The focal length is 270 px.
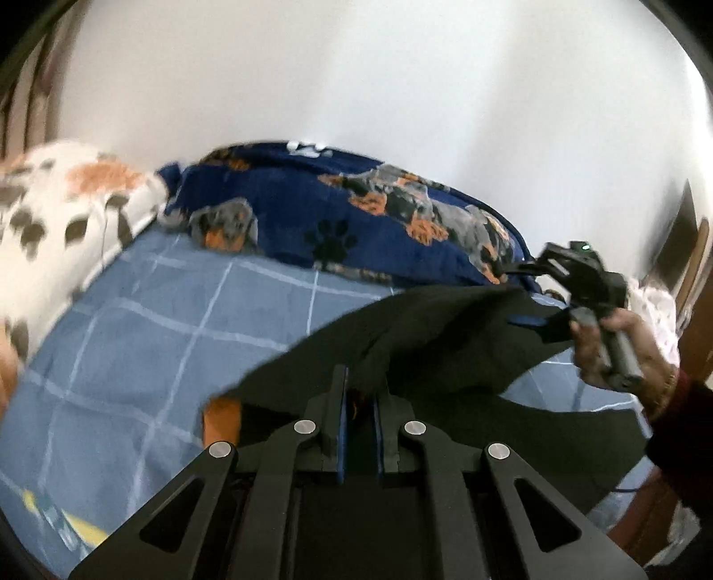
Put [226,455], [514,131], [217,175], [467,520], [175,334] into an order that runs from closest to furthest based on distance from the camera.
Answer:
[467,520] → [226,455] → [175,334] → [217,175] → [514,131]

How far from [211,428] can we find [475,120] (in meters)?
0.70

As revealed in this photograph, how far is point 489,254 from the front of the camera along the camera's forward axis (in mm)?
490

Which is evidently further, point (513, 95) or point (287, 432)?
point (513, 95)

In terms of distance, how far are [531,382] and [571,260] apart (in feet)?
0.71

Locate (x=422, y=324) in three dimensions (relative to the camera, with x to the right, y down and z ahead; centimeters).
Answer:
(3.4, 1.2, 14.1)

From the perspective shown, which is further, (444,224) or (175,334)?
(444,224)

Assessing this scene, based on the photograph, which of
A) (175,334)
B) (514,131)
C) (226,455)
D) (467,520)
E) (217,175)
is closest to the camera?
(467,520)

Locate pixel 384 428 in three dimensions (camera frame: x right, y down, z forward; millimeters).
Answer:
(9, 40, 80)

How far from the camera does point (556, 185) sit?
0.59 m

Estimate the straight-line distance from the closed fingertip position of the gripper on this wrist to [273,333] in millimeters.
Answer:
194

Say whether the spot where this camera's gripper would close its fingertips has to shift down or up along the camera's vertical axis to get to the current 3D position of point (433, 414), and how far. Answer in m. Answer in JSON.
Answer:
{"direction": "down", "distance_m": 0.081}

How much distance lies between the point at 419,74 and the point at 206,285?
55.6 centimetres

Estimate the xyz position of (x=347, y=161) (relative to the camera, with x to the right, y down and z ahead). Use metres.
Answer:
(-0.019, -0.266, 0.474)

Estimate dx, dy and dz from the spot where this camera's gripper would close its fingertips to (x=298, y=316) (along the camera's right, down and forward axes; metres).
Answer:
(-0.072, -0.015, 0.203)

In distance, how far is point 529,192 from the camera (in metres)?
0.60

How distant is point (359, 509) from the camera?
0.16 metres

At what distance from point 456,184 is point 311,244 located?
39.4cm

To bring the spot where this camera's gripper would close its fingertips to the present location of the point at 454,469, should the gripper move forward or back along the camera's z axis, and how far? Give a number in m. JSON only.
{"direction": "back", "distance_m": 0.072}

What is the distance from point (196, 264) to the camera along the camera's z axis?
0.34m

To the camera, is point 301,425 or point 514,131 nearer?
point 301,425

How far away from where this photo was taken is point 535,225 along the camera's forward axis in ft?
2.18

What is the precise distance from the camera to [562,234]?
0.70 m

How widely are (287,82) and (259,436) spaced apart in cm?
56.8

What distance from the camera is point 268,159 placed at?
1.400 feet

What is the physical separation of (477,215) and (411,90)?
0.993 ft

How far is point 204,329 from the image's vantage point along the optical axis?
268 millimetres
